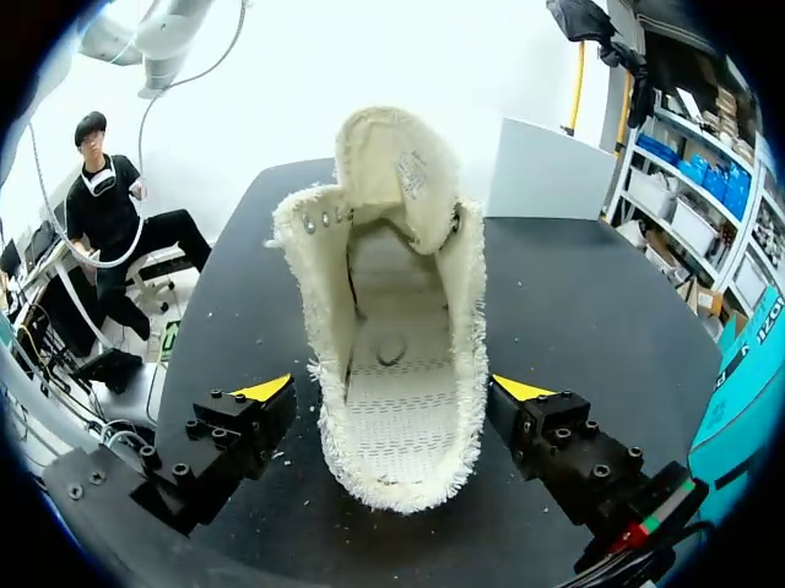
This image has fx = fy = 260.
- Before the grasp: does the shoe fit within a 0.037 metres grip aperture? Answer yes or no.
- No
